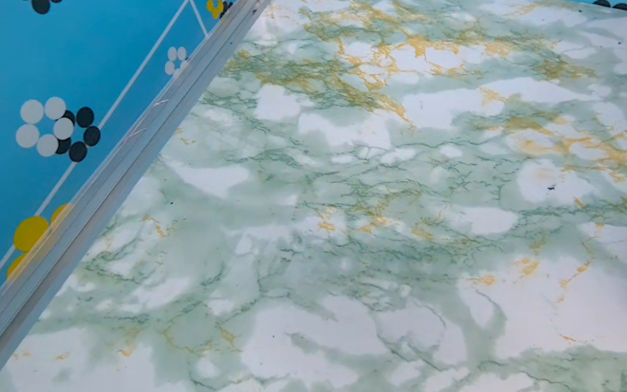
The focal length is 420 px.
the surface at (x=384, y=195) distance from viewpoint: 0.32 m
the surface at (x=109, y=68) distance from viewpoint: 0.41 m
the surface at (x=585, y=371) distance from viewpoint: 0.23 m
